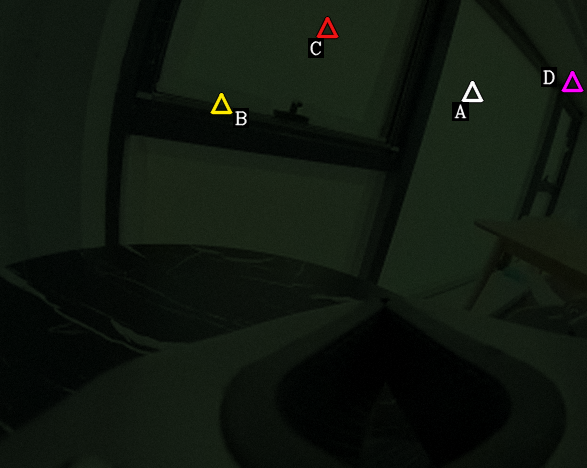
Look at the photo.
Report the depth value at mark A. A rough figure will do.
108 cm
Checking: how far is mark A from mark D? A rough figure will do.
128 cm
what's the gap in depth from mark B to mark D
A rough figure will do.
49 cm
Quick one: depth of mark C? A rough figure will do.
73 cm
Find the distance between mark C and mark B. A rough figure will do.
41 cm
